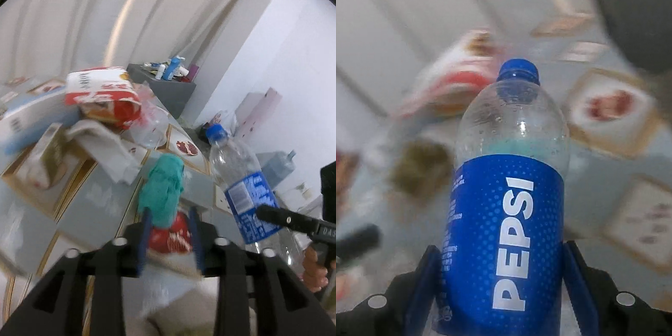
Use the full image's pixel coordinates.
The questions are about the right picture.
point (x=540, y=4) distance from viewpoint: 100.6 centimeters
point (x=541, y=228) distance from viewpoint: 10.2 centimeters
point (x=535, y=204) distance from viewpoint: 10.4 centimeters
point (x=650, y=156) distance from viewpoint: 21.5 centimeters
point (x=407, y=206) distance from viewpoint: 37.2 centimeters
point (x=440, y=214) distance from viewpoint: 32.3 centimeters
